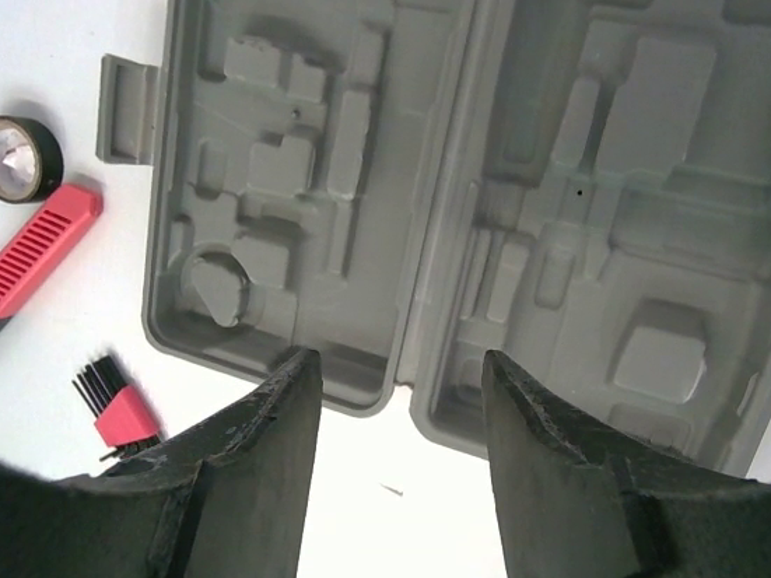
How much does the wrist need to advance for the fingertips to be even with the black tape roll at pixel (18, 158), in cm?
Looks like 14.7cm.
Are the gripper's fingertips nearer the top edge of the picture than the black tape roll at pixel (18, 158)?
No.
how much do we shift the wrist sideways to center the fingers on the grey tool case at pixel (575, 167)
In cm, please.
Roughly 6.2cm right.
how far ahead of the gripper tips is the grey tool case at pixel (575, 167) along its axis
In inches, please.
3.0in ahead.
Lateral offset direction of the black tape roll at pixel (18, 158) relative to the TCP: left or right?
Going by the photo, left.
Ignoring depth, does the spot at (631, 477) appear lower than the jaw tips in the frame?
Yes.
